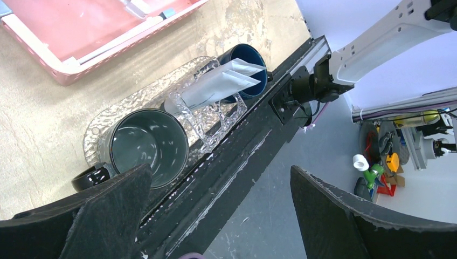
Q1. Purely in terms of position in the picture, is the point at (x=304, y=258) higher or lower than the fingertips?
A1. Lower

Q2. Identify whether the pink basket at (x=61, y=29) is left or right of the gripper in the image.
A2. Left

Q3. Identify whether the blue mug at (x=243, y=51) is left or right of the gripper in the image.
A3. Right

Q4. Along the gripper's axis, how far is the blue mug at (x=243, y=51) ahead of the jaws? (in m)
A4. Around 0.282 m

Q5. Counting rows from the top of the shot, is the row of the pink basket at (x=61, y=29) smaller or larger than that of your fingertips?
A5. Smaller

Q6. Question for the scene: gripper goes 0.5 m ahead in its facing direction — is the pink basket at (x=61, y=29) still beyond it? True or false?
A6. False

